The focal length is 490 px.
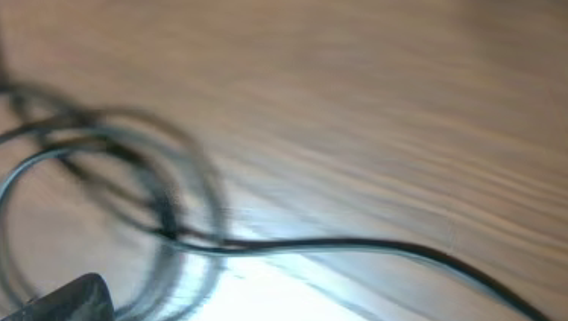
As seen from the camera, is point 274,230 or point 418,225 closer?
point 418,225

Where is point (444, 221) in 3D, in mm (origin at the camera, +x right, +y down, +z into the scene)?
(84, 32, 251)

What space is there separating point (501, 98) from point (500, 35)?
0.103 ft

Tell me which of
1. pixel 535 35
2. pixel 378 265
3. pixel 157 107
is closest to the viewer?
pixel 535 35

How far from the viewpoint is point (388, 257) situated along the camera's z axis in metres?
0.261

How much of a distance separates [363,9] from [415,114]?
2.40 inches

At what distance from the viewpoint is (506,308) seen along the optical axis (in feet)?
0.808

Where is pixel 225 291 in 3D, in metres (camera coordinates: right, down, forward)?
(-0.032, 0.074, 0.290)

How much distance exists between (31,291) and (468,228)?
0.870 ft

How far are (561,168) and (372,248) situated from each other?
0.105m

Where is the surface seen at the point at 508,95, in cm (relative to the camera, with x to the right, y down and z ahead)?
(11.3, -3.3, 23.5)

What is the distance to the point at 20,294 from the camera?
1.078 feet

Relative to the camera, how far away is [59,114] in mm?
307

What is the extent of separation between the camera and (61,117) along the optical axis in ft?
1.008

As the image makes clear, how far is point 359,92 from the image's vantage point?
0.256 m

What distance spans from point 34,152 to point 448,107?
24.5cm

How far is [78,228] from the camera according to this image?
0.312 metres

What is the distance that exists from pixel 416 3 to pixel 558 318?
17.7 cm

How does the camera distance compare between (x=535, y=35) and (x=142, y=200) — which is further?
(x=142, y=200)

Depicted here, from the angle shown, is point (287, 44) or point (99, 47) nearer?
point (287, 44)

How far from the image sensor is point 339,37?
0.840ft

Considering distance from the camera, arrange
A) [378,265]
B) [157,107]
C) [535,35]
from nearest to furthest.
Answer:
[535,35]
[378,265]
[157,107]

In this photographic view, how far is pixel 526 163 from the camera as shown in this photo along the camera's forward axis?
236 mm
